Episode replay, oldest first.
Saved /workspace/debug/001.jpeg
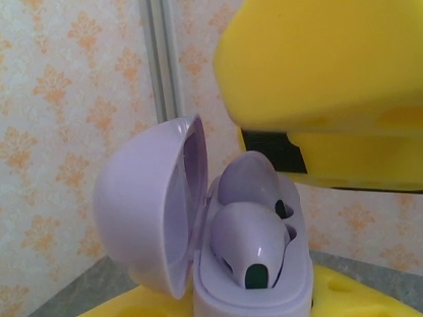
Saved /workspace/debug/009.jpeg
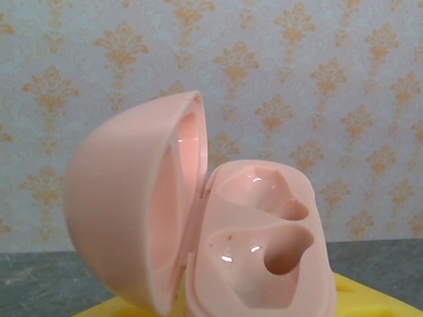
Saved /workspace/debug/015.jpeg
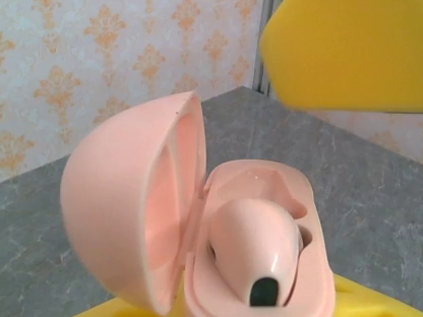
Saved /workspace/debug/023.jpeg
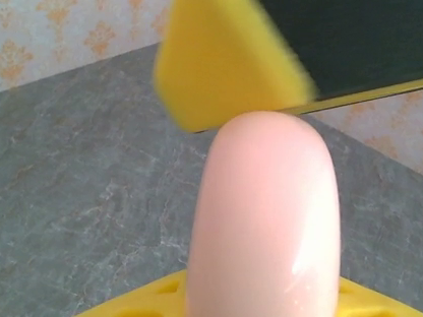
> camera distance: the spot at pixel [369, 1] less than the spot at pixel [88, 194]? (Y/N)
Y
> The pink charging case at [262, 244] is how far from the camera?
about 0.050 m
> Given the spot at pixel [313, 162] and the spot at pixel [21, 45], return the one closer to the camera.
the spot at pixel [313, 162]
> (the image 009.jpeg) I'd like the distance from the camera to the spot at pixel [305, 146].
about 0.597 m
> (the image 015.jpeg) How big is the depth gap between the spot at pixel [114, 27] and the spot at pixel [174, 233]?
about 0.446 m
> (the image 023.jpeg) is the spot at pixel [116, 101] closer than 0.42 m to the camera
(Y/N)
N
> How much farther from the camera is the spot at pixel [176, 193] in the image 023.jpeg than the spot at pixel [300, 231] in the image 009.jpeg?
0.372 m
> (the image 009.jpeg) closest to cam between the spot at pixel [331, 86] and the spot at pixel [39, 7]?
the spot at pixel [39, 7]
